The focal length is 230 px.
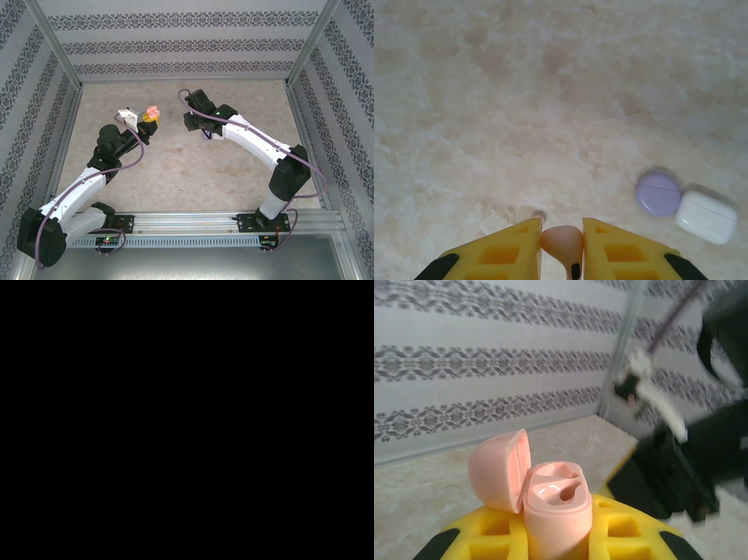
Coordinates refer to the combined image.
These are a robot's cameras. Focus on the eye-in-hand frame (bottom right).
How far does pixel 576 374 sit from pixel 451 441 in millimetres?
444

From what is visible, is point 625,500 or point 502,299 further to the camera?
point 502,299

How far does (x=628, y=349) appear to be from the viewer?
83.1cm

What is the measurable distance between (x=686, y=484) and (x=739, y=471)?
4.2cm

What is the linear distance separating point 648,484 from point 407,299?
0.487 meters

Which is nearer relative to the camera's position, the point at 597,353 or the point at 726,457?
the point at 726,457

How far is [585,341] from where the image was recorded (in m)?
0.738

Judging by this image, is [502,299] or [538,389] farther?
[538,389]

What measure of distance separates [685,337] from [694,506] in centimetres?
67.6

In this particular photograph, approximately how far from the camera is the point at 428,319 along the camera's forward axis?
1.443 feet

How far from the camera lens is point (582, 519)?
6.1cm

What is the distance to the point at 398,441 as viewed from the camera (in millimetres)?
502

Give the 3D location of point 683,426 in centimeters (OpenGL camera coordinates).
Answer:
(9.7, -0.3, -17.7)

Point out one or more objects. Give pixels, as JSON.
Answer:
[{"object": "open pink case", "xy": [558, 504]}]

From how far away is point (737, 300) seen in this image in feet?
0.416

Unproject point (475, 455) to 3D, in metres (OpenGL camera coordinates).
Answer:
(-0.024, -0.010, -0.067)

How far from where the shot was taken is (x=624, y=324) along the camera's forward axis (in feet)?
2.633

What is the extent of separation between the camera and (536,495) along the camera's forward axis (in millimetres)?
67
